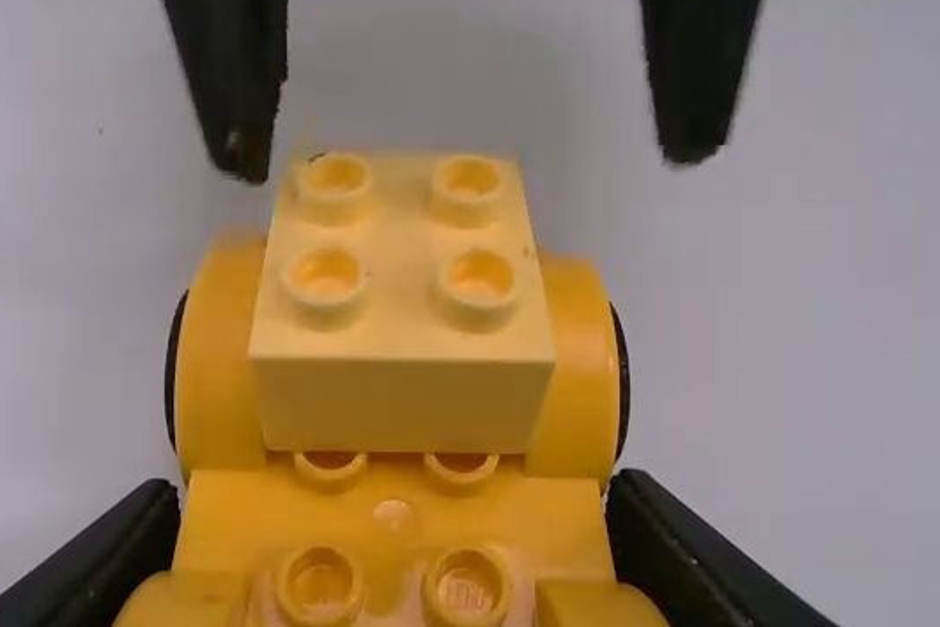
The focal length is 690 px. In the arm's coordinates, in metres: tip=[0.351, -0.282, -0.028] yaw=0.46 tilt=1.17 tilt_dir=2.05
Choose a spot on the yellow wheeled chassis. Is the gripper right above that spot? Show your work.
Yellow wheeled chassis: at (392, 519)
Where the gripper would land: (392, 516)
Gap right in the image ≈ 0.000 m
Gap up in the image ≈ -0.007 m
Image right, in the arm's axes = (cos(yaw), sin(yaw)) = (cos(0.46), sin(0.46)) = (0.896, 0.444)
Image up, in the arm's axes = (-sin(yaw), cos(yaw)) = (-0.444, 0.896)
Move = gap right × image right + gap up × image up = 0.000 × (0.896, 0.444) + (-0.007) × (-0.444, 0.896) = (0.003, -0.006) m
Target = tip + move = (0.351, -0.282) + (0.003, -0.006) = (0.354, -0.288) m
Length of the move = √(0.003² + (-0.006)²) = 0.007 m
Lined up (within 0.02 m)? 0.007 < 0.02, so yes
